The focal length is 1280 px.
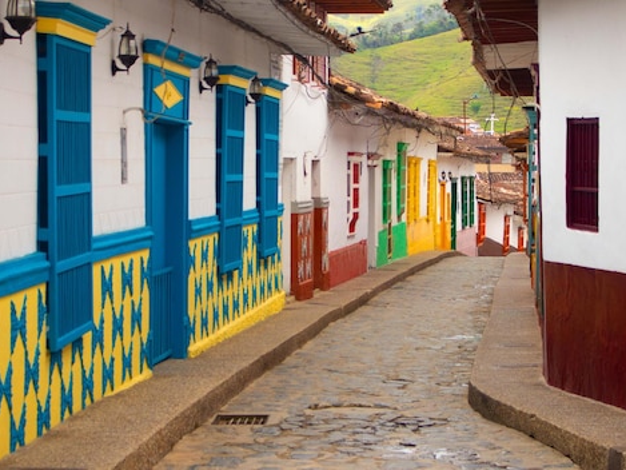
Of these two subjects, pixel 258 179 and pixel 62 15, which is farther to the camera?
pixel 258 179

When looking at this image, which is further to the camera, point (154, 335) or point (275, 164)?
point (275, 164)

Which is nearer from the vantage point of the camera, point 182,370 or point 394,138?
point 182,370

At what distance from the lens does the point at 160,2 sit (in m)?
10.5

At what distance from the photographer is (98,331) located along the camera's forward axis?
8.81m

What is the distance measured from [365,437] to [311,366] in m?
3.69

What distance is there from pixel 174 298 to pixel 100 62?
2971 millimetres

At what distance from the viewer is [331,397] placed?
422 inches

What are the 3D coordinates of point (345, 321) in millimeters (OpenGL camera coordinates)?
(426, -1143, -17043)

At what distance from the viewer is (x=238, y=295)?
13683mm

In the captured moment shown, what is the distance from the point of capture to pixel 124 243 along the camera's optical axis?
9.39 metres

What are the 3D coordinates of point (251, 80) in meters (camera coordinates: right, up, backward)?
(-0.67, 1.69, -14.06)

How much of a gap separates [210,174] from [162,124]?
1456mm

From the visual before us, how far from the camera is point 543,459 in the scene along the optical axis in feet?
26.2

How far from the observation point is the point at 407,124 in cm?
2721

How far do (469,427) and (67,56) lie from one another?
3900 millimetres

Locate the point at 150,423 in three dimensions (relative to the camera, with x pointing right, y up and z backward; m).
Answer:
(-1.04, -1.20, -8.19)

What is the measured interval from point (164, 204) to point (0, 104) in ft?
14.4

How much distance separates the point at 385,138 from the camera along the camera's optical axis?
87.2ft

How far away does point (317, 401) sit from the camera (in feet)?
34.5

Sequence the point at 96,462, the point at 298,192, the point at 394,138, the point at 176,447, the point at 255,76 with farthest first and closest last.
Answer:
the point at 394,138 > the point at 298,192 > the point at 255,76 > the point at 176,447 > the point at 96,462

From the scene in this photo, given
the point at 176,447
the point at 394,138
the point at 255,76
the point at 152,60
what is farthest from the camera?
the point at 394,138

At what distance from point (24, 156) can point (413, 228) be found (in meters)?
24.1
